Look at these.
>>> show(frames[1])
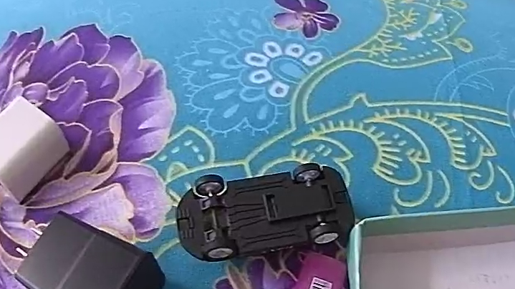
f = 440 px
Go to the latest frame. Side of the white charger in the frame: left.
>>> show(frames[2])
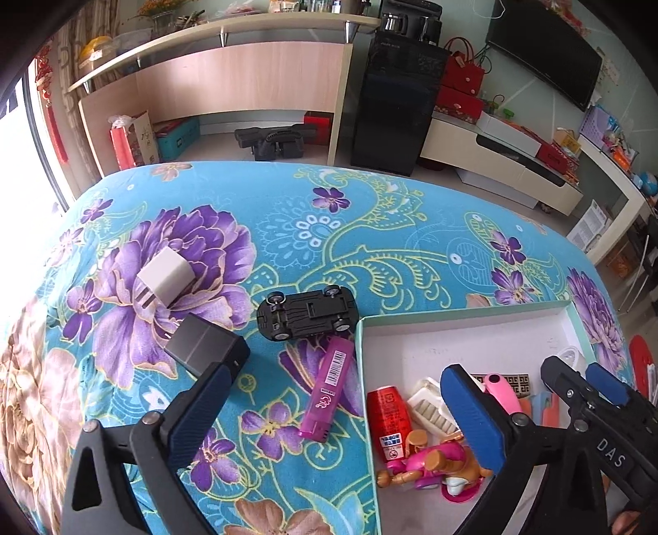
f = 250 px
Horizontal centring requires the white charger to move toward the right.
